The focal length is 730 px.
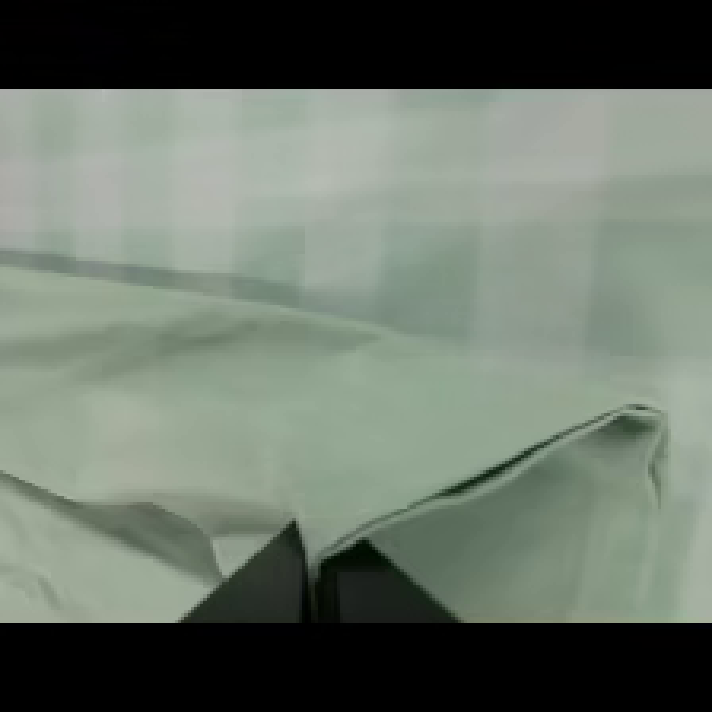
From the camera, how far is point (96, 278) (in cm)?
38.4

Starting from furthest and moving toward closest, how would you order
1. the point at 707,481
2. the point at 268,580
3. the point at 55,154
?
the point at 55,154 → the point at 707,481 → the point at 268,580

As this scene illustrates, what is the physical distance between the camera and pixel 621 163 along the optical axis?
0.22 meters

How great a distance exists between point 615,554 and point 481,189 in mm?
128

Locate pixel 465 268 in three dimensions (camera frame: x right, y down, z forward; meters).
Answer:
(0.055, -0.045, 0.255)

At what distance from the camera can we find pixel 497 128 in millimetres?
244

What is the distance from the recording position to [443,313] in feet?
0.86

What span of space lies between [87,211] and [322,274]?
161 millimetres

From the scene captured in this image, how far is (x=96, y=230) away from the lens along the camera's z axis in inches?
15.06

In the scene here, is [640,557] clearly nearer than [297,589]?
No

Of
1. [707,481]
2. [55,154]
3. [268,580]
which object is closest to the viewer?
[268,580]

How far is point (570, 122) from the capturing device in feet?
0.75

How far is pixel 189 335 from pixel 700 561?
0.21m

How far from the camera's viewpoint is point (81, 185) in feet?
1.27

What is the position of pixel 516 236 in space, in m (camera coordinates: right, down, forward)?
(0.069, -0.053, 0.243)

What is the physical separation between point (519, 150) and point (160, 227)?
180 mm

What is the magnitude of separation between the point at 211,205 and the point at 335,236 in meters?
0.07

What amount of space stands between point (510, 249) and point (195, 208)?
0.16 meters

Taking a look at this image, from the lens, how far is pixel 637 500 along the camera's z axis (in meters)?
0.22

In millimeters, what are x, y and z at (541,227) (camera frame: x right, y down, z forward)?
(76, -55, 237)

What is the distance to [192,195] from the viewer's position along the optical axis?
1.107 feet

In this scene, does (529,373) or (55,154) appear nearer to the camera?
(529,373)

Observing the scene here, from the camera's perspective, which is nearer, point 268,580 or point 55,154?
point 268,580
